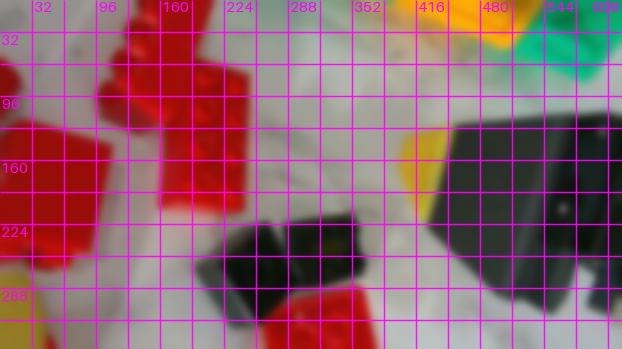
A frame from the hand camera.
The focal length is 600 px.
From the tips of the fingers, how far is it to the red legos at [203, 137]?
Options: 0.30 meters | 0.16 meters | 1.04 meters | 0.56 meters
0.16 meters

